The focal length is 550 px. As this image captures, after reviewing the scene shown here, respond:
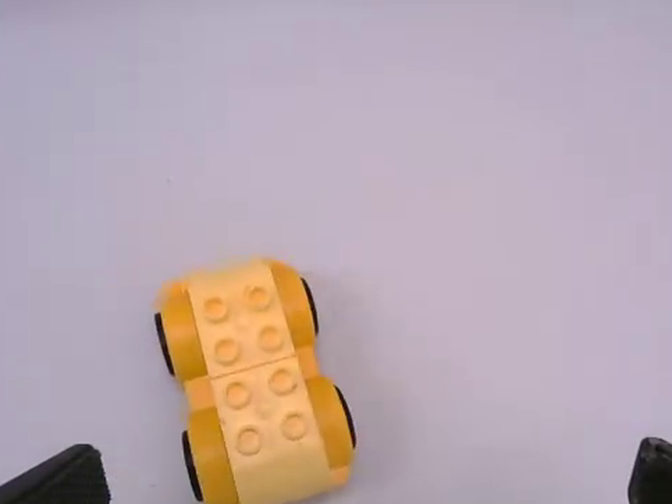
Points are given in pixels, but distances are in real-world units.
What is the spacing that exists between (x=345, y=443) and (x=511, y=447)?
8.3 centimetres

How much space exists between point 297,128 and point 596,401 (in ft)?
0.651

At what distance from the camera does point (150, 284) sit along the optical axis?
24.1 centimetres

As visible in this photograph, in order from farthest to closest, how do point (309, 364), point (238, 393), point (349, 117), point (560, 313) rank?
point (349, 117)
point (560, 313)
point (309, 364)
point (238, 393)

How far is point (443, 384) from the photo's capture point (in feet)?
0.784

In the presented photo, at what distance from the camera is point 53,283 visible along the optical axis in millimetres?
236

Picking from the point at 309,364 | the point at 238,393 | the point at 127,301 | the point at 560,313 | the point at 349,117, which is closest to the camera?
the point at 238,393

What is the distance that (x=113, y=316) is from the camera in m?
0.233

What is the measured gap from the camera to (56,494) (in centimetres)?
8.2

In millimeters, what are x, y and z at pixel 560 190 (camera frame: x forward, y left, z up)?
(294, -123, 34)

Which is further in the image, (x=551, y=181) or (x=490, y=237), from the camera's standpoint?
(x=551, y=181)

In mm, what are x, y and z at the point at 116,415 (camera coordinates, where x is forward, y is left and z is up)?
(216, 86, -64)

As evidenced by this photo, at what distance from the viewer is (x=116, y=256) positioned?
0.801ft

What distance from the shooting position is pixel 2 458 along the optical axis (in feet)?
0.673

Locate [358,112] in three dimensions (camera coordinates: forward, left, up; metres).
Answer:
(0.297, -0.012, 0.075)

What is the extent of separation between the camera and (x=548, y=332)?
0.842 feet

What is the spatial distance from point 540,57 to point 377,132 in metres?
0.126

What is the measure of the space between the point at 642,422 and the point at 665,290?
2.92 inches

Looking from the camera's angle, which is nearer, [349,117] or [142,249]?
[142,249]

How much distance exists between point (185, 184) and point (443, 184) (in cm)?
12.9

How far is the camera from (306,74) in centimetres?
30.2

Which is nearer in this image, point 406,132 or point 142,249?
point 142,249

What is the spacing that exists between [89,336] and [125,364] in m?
0.019
